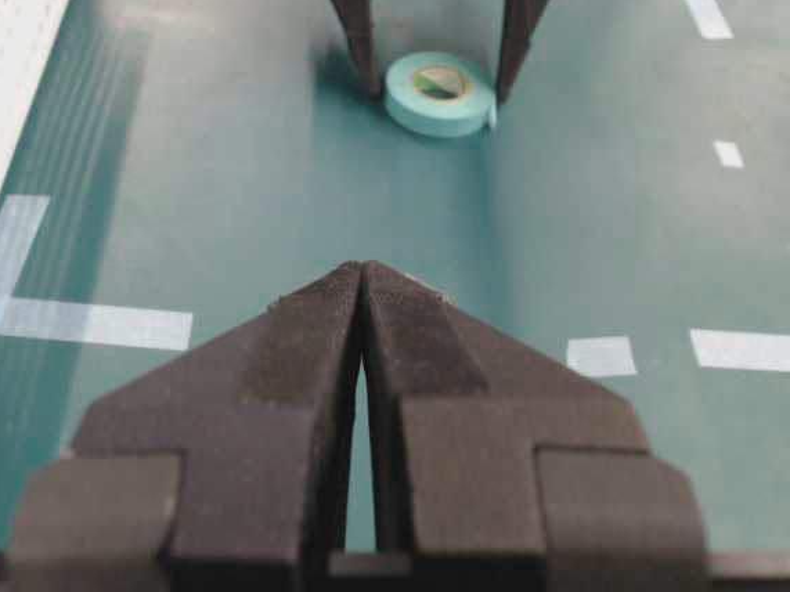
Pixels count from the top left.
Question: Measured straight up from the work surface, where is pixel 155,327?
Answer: about 0.00 m

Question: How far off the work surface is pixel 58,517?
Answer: about 0.21 m

